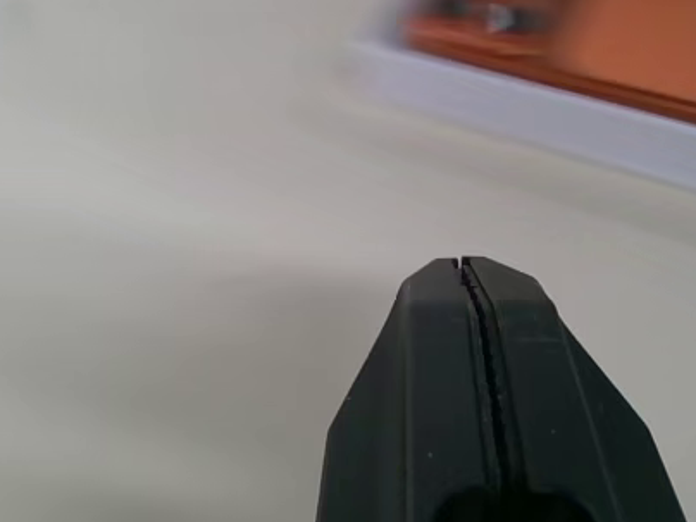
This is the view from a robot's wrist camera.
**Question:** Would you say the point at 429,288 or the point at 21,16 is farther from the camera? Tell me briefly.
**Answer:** The point at 21,16, by depth.

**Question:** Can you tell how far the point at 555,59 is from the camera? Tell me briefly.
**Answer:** The camera is 17.3 centimetres from the point at 555,59.

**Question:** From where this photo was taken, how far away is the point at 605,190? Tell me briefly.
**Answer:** 17.4 centimetres or so.

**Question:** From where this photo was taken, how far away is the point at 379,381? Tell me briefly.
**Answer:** I'd say 7.1 centimetres.

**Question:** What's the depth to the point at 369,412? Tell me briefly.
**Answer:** Its depth is about 6.8 centimetres.

